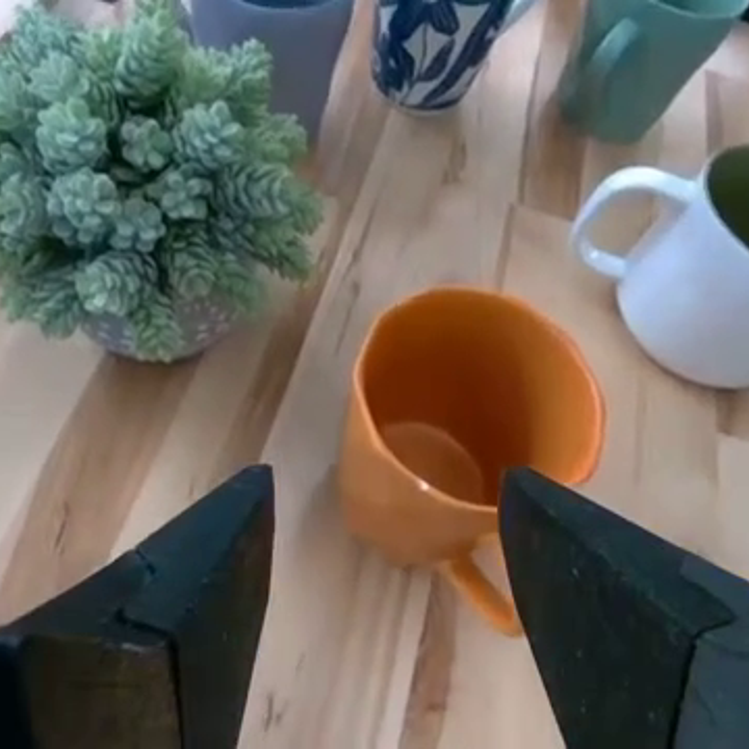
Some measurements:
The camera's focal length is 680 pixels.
(1) Suppose the picture is reflected across a vertical line. Would the handle near [637, 177] then sit to the left or right of the orange mug near [477, 404]?
Solution: left
(2) Which way, leftward or rightward in the camera's view, must the orange mug near [477, 404] be slid to knock into the handle near [637, 177]?
Solution: rightward
